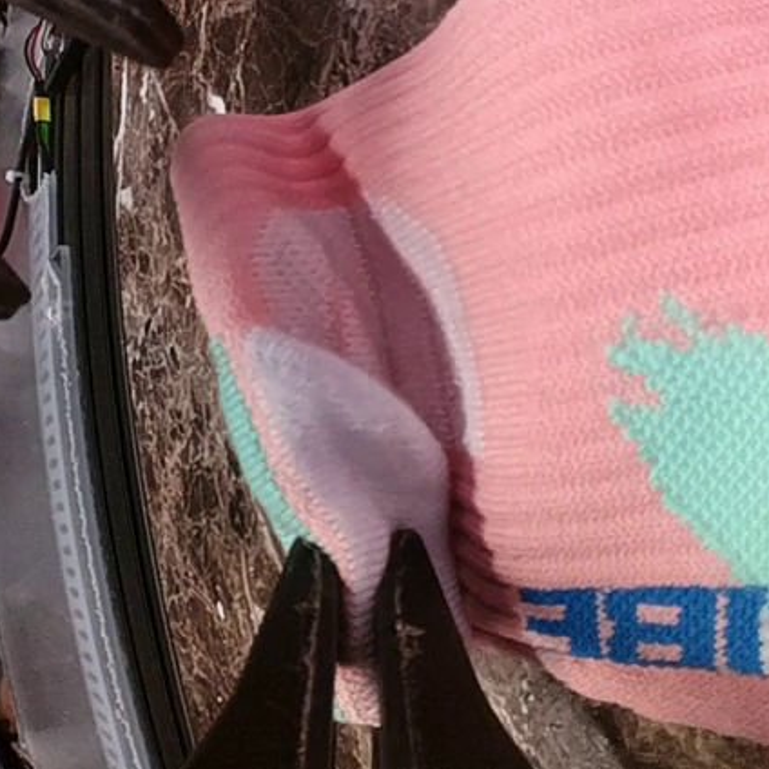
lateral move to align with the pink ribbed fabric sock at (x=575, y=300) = Right 2.6 cm
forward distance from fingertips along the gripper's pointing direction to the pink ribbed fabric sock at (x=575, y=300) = 1.4 cm
